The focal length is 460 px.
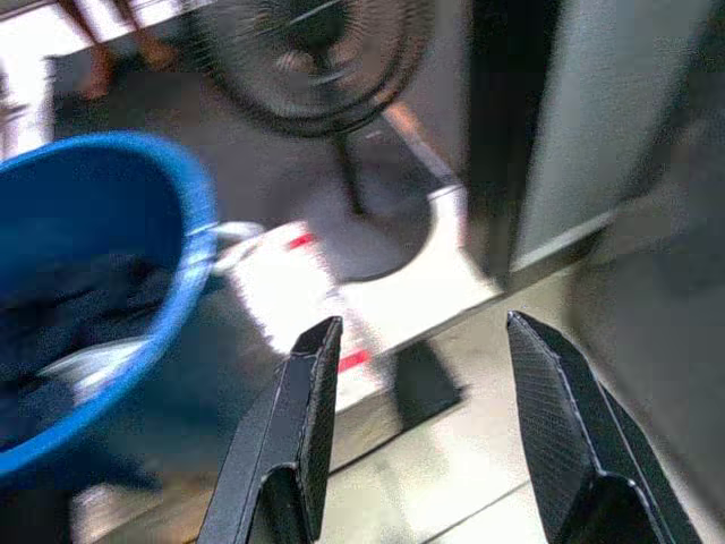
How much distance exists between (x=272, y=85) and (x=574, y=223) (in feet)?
1.779

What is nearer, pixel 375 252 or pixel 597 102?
pixel 597 102

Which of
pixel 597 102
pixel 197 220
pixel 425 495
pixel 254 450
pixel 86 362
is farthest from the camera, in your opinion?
pixel 425 495

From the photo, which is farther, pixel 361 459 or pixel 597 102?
pixel 361 459

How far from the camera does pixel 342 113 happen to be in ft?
2.233

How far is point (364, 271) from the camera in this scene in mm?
933

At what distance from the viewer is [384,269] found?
93.1cm

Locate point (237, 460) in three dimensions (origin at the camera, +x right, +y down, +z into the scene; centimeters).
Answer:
(-2.0, 2.9, 7.0)

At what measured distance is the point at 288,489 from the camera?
6.9cm

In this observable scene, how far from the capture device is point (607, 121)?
0.616m

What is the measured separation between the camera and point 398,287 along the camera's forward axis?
3.016 ft

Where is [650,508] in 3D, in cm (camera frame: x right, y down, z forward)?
(3.8, 3.3, 6.2)

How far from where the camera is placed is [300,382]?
0.083m

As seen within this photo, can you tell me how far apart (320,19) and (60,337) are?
1.608 feet

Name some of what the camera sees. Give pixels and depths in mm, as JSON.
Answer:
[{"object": "bucket", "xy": [91, 261], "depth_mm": 501}]

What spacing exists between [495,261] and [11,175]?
2.245 ft

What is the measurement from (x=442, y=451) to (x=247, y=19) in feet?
2.341

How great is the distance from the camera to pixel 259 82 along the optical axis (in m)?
0.625
